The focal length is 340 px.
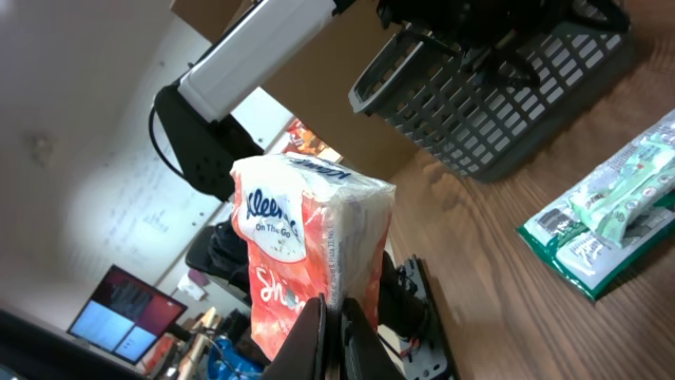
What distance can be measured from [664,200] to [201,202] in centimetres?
303.6

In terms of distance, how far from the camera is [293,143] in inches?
107.04

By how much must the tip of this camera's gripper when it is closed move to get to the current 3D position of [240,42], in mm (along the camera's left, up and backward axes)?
(91, 178, -239)

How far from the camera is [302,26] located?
331 millimetres

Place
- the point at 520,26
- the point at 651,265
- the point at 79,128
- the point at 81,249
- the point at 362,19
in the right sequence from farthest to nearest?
the point at 81,249, the point at 79,128, the point at 362,19, the point at 651,265, the point at 520,26

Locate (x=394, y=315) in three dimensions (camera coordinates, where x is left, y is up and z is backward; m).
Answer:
(-0.081, -0.168, -0.457)

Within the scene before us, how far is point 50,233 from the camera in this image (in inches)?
125.73

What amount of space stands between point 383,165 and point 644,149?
653mm

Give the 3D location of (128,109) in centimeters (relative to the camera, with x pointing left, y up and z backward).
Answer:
(161.3, 62.6, -265.8)

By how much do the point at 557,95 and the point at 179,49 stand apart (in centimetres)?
255.8

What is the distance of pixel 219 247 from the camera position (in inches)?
102.76

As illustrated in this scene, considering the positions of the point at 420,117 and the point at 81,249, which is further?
the point at 81,249

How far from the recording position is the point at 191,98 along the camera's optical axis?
13.80 inches

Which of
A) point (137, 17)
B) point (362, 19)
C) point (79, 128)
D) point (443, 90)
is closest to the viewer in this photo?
point (443, 90)

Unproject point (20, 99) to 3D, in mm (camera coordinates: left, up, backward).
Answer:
(2455, 700, -2653)

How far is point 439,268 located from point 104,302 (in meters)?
1.546

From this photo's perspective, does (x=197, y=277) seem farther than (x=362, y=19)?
Yes

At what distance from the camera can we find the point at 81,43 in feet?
8.081

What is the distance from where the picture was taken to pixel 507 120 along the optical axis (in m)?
0.560

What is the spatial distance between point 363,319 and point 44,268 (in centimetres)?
443.3

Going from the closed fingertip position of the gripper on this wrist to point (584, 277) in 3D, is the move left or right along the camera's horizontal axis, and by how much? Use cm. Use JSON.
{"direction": "right", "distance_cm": 27.9}

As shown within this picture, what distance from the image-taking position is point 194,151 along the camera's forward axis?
1.169 feet

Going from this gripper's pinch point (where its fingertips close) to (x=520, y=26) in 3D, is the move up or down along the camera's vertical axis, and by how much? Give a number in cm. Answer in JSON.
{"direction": "up", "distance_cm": 18.8}

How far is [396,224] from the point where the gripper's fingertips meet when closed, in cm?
73.8

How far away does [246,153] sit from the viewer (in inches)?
15.90

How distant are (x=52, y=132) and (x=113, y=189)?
630 millimetres

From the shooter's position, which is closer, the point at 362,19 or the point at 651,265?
the point at 651,265
